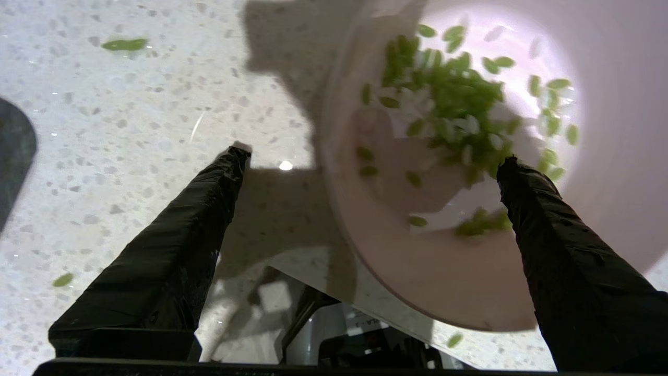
Find the distance between the point at x=452, y=352 and the bowl at x=417, y=271.
Answer: 7.1 cm
Find the distance between the point at x=51, y=139 and the point at x=434, y=262.
Answer: 16.4 cm
Find the distance between the point at x=383, y=214 and the point at x=621, y=168.
Answer: 11.7 cm
